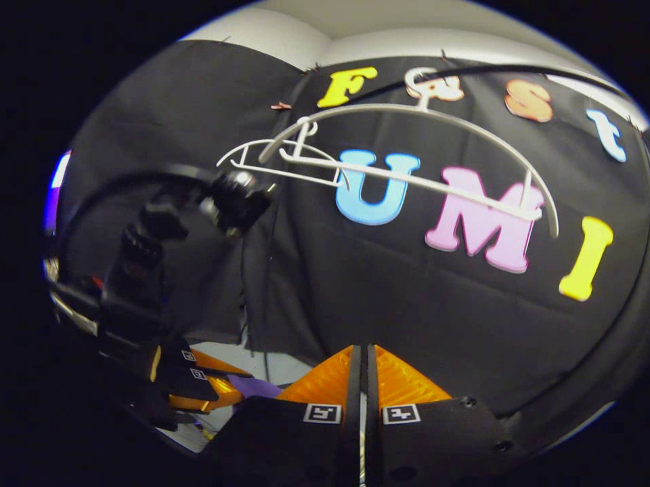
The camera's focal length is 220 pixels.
1. which one closer to camera, the spot at pixel x=267, y=138 or the spot at pixel x=229, y=360?
spot at pixel x=267, y=138
2. Depth reading at the spot at pixel x=314, y=102? (in meters) Round it.
0.88
3. i need the depth for the spot at pixel x=398, y=262
(in meters) Round it.
0.72
4. The spot at pixel x=331, y=205 — depth? (in meters) Round it.
0.87
